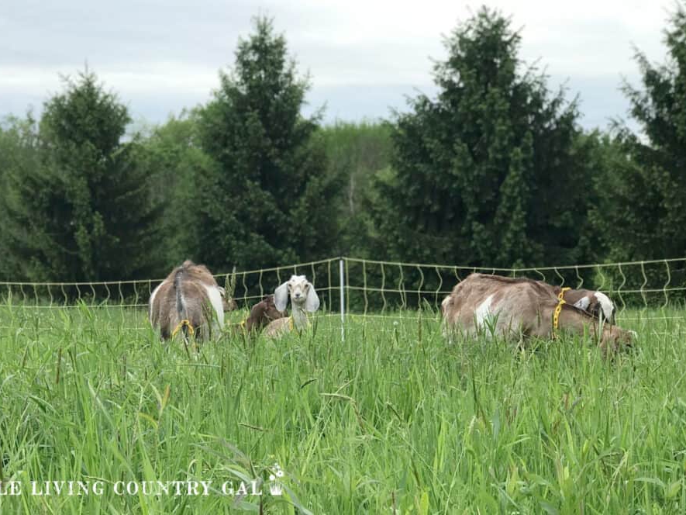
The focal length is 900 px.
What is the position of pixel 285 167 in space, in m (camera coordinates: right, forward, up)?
(-1.68, 26.22, 2.65)

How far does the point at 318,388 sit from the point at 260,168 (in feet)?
75.5

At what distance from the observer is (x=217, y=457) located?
3.21 m

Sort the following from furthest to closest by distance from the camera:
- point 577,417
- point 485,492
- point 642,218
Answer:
point 642,218, point 577,417, point 485,492

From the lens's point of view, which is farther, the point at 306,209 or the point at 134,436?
the point at 306,209

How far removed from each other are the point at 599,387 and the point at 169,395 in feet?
6.26

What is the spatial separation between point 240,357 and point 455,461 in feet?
5.00

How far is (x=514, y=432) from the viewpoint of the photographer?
3354 millimetres

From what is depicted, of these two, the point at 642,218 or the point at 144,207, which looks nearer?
the point at 642,218

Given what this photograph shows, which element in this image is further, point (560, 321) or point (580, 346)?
point (560, 321)

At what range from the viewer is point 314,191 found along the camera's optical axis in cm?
2589

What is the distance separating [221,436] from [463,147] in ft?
68.3

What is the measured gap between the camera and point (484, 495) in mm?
2716

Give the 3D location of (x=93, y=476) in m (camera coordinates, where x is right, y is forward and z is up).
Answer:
(-0.81, 2.87, -0.71)

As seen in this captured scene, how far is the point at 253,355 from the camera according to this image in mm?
4496

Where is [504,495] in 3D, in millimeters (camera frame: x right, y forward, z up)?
(492, 2743, -725)

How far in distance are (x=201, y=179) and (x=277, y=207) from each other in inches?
95.1

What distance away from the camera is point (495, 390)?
14.4 feet

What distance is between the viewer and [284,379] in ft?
13.6

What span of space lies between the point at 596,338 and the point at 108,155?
2405cm

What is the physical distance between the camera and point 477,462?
2986 millimetres

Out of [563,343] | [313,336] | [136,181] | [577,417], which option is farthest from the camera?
[136,181]

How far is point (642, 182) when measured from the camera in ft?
73.9
